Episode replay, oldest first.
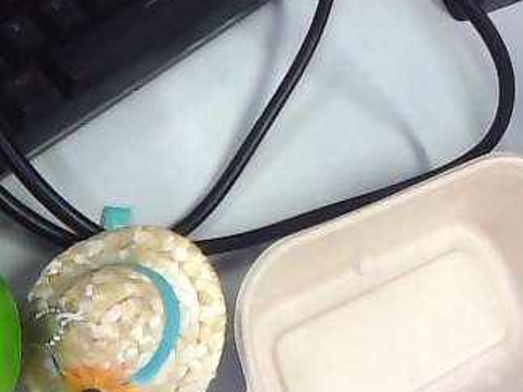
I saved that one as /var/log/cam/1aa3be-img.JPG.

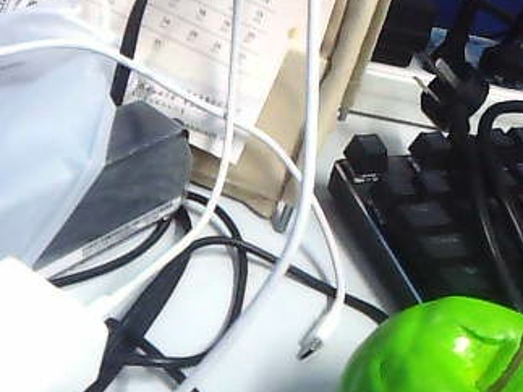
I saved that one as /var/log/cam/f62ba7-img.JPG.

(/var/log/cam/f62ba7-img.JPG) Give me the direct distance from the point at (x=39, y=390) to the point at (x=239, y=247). About 13.1cm
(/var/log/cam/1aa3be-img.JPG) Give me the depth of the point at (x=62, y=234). About 28.1cm
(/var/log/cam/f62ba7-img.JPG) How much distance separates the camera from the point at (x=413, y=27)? About 44.3cm
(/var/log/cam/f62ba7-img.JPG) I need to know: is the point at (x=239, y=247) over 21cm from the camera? Yep
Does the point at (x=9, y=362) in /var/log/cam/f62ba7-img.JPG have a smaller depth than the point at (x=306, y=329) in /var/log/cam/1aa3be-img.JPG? Yep
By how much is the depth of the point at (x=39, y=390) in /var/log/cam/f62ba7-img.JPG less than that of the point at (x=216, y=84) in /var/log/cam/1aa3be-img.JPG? 13.8cm
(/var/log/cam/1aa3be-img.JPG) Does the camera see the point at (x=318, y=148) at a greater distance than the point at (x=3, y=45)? Yep
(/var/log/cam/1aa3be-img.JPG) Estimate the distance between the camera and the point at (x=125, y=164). About 32.1cm
